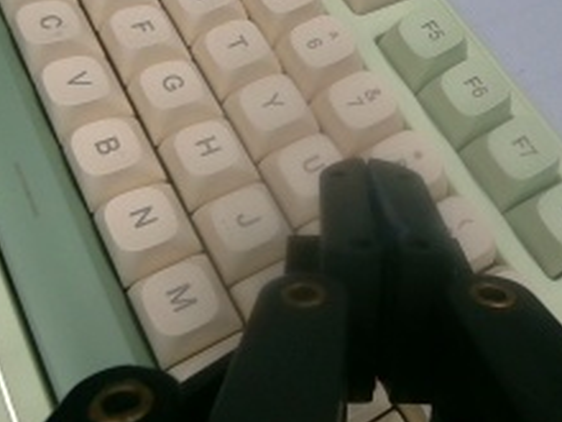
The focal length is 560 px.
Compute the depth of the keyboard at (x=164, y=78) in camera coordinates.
About 0.131 m.
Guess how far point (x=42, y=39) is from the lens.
About 0.132 m.
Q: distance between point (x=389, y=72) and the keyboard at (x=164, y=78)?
About 0.056 m.
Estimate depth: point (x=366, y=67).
About 0.138 m.
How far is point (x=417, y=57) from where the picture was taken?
About 0.137 m.
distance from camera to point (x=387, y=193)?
About 0.093 m.
